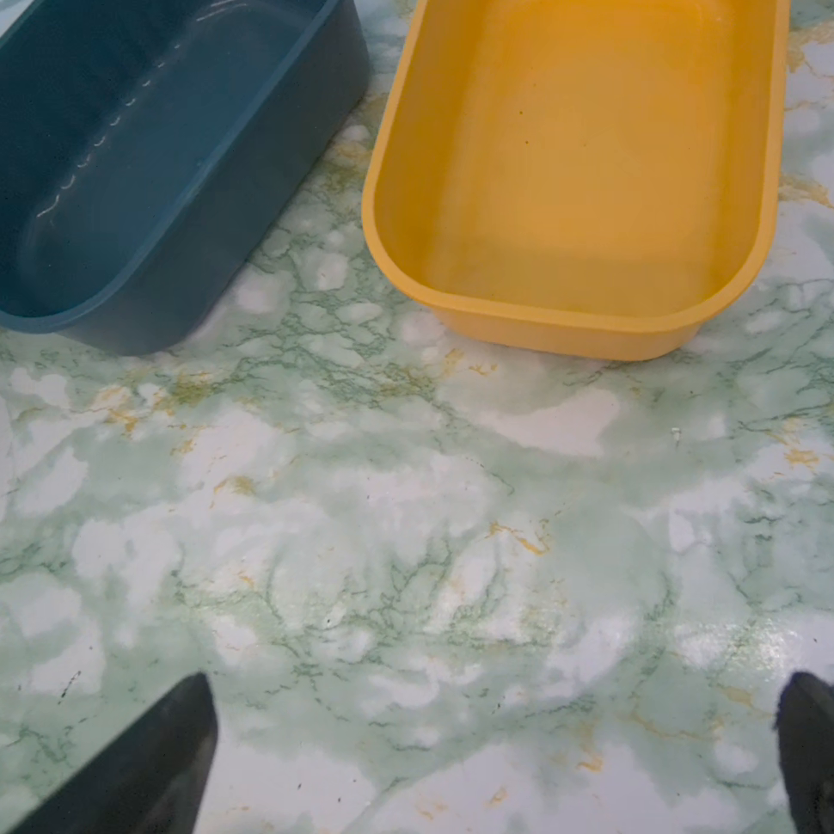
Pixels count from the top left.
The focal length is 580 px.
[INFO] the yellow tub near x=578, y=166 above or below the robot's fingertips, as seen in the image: above
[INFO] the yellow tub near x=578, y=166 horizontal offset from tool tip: right by 5 centimetres
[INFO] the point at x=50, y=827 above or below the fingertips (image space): below
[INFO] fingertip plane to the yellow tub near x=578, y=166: 26 centimetres
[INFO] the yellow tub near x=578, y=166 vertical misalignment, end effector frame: up by 4 centimetres
